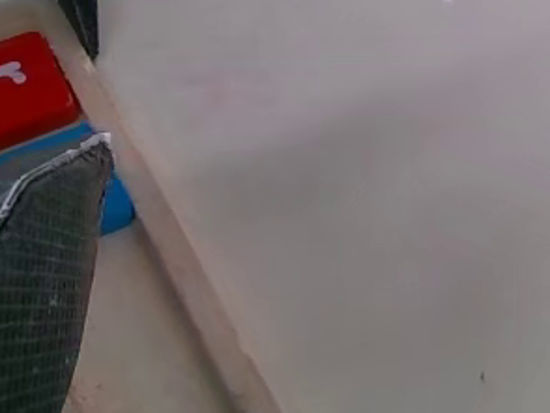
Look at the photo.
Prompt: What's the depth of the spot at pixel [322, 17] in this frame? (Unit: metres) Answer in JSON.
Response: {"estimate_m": 0.253}

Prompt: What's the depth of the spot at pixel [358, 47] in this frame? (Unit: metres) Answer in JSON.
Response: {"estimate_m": 0.248}

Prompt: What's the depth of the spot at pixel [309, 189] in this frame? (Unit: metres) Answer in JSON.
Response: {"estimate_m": 0.221}

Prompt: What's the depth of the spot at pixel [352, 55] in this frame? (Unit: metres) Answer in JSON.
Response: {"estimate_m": 0.246}

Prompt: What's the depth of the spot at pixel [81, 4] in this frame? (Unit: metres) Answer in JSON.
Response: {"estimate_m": 0.233}

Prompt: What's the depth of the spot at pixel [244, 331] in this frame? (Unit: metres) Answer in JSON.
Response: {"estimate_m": 0.195}

